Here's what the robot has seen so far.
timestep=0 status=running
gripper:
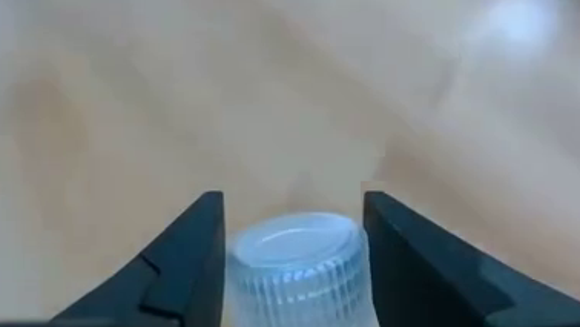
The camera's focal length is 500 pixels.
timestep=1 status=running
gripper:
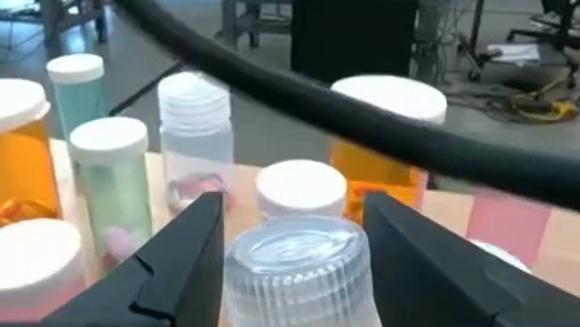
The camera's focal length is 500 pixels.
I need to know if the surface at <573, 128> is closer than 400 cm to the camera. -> yes
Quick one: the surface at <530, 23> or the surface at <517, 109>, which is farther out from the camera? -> the surface at <530, 23>
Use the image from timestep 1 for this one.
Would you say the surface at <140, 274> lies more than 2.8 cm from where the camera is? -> yes
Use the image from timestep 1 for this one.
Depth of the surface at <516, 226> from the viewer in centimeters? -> 16.5 cm
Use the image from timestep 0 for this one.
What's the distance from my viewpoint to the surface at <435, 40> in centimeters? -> 24.6 cm
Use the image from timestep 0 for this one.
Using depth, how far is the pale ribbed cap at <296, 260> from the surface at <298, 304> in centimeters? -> 0.8 cm
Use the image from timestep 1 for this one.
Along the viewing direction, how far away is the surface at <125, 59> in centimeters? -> 331.5 cm
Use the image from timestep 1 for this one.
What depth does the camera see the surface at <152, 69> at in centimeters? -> 314.1 cm
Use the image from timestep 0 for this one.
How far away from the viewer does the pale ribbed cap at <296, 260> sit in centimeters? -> 9.6 cm
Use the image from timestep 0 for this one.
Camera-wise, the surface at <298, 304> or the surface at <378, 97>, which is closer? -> the surface at <298, 304>
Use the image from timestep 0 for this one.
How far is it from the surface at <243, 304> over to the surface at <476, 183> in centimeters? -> 15.4 cm
